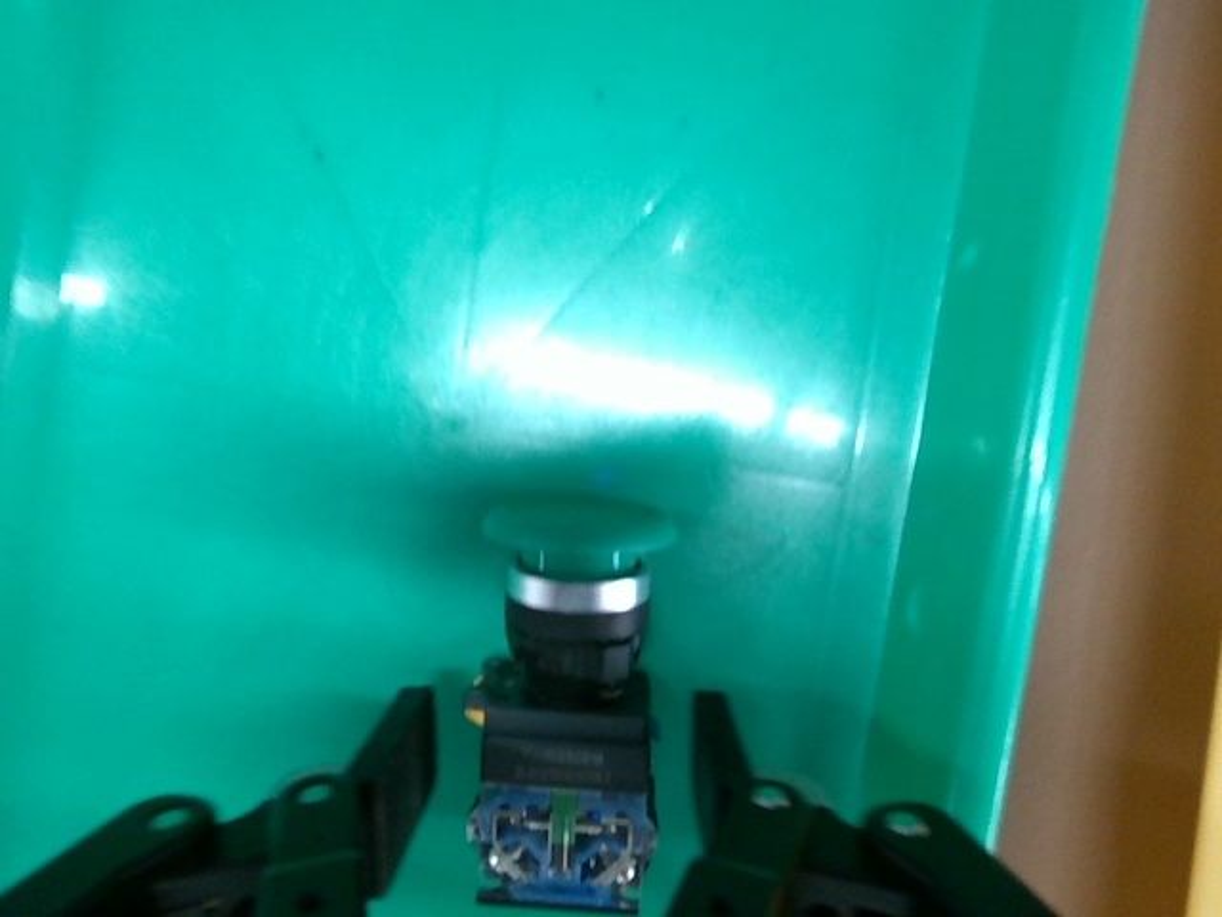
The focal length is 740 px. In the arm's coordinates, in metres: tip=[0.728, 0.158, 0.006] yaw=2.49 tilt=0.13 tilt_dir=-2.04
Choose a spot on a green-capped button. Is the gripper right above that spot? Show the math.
Green-capped button: pixel (573, 574)
Spot straight below the gripper: (567, 730)
Offset right in the picture ≈ 0.003 m
Offset up in the picture ≈ 0.037 m
Picture right, in the arm's axes = (cos(yaw), sin(yaw)) = (cos(2.49), sin(2.49)) = (-0.795, 0.606)
Picture up, in the arm's axes = (-sin(yaw), cos(yaw)) = (-0.606, -0.795)
Move = offset right · picture right + offset up · picture up = 0.003 · (-0.795, 0.606) + 0.037 · (-0.606, -0.795) = (-0.025, -0.028) m
New position = tip + move = (0.728, 0.158) + (-0.025, -0.028) = (0.703, 0.130) m
Length of the move = √((-0.025)² + (-0.028)²) = 0.038 m
Lined up (within 0.02 m)? 0.038 ≥ 0.02, so no
